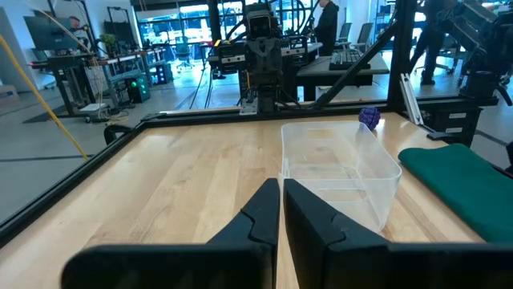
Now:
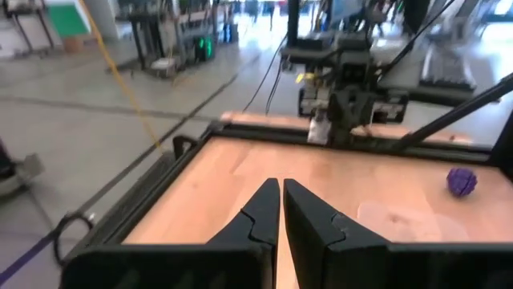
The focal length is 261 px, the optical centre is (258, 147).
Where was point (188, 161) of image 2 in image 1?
[122, 146]
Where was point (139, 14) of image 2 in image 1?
[61, 58]
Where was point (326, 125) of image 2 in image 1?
[254, 99]
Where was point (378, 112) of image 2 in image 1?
[286, 56]
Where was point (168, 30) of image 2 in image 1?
[97, 76]
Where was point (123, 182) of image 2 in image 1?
hidden
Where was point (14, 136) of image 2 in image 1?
out of view
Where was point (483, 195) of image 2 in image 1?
[386, 126]
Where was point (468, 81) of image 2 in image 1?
hidden
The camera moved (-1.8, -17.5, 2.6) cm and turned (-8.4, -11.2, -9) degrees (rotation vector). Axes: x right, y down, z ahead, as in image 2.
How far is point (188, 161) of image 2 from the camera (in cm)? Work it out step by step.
In image 1: (122, 146)
Lens distortion: small
Corrected for the turn = (122, 146) rotated by (8.4, 11.2, 9) degrees = (184, 93)
Disparity in y = 93 − 161 = -68 px
Pixels from centre = 93 − 147 = -54 px
Depth = (focal length × move down − pixels from centre × move ahead) ÷ disparity = (261 × (-17.5) − (-54) × 2.6) ÷ (-68) = (-4567.5 − (-140.4)) ÷ (-68) = -4427.1 ÷ (-68) = 65.1 cm
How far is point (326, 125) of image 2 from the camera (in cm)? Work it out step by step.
In image 1: (254, 99)
Lens distortion: small
Corrected for the turn = (254, 99) rotated by (8.4, 11.2, 9) degrees = (318, 61)
Disparity in y = 61 − 125 = -64 px
Pixels from centre = 61 − 147 = -86 px
Depth = (focal length × move down − pixels from centre × move ahead) ÷ disparity = (261 × (-17.5) − (-86) × 2.6) ÷ (-64) = (-4567.5 − (-223.6)) ÷ (-64) = -4343.9 ÷ (-64) = 67.9 cm
